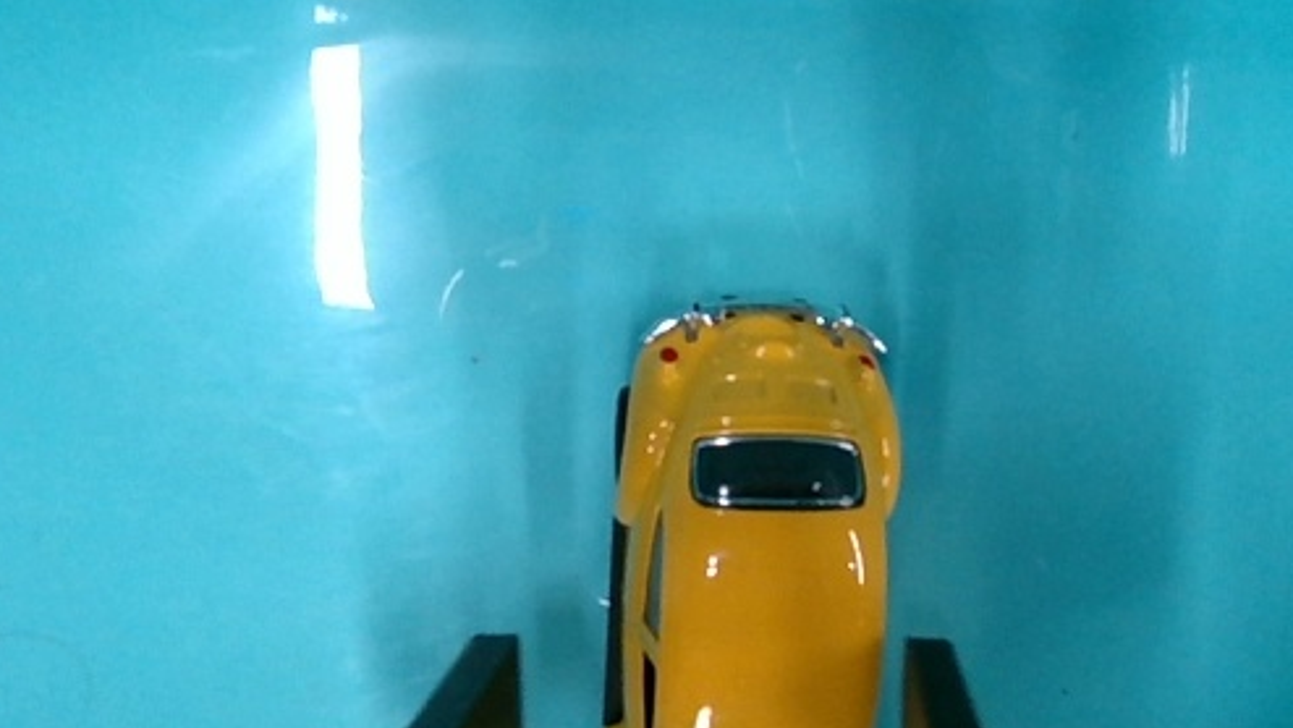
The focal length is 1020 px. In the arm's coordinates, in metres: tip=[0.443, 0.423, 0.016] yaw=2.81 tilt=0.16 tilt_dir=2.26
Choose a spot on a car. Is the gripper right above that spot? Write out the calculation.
Car: at (749, 632)
Spot straight below the gripper: (711, 685)
Error right in the picture: about 0.005 m
Error up in the picture: about 0.019 m
Picture right, in the arm's axes = (cos(yaw), sin(yaw)) = (cos(2.81), sin(2.81)) = (-0.946, 0.326)
Picture up, in the arm's axes = (-sin(yaw), cos(yaw)) = (-0.326, -0.946)
Move = error right * picture right + error up * picture up = 0.005 * (-0.946, 0.326) + 0.019 * (-0.326, -0.946) = (-0.011, -0.016) m
Goal = tip + move = (0.443, 0.423) + (-0.011, -0.016) = (0.432, 0.407) m
Distance to move = sqrt((-0.011)^2 + (-0.016)^2) = 0.019 m
Lined up (within 0.02 m)? 0.019 < 0.02, so yes
